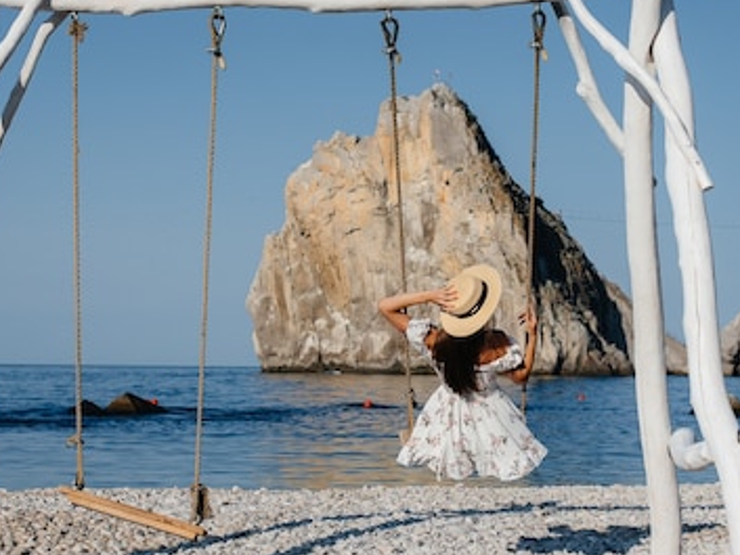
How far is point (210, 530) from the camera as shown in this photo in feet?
35.7

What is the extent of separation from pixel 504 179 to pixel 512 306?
11.7 meters

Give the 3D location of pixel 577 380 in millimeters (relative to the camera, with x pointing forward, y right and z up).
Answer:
(77403, 12429, -6143)

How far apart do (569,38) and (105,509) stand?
416 cm

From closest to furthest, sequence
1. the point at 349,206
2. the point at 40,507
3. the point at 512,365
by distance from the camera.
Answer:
the point at 512,365, the point at 40,507, the point at 349,206

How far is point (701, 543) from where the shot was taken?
32.7 ft

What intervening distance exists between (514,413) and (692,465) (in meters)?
2.46

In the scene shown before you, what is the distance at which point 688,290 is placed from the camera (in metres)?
6.85

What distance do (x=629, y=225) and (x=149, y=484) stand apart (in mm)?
12752

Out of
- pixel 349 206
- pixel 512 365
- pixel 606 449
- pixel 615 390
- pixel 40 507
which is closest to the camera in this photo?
pixel 512 365

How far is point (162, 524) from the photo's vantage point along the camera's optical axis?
8.29 metres

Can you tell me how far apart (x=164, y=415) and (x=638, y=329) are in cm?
3673

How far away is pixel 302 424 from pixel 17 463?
572 inches

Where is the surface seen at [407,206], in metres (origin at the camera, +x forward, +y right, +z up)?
(77.13, 2.26, 4.26)

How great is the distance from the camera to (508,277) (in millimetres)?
71069

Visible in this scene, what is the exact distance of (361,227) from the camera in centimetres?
7854

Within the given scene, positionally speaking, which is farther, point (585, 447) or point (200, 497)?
point (585, 447)

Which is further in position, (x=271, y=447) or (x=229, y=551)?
(x=271, y=447)

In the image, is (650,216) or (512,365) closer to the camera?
(650,216)

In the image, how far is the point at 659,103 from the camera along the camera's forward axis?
6.79m

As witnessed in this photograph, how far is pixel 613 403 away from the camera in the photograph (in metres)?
51.3

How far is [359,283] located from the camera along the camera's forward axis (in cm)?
7989

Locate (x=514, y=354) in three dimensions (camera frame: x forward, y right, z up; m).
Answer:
(9.07, 1.01, -0.54)
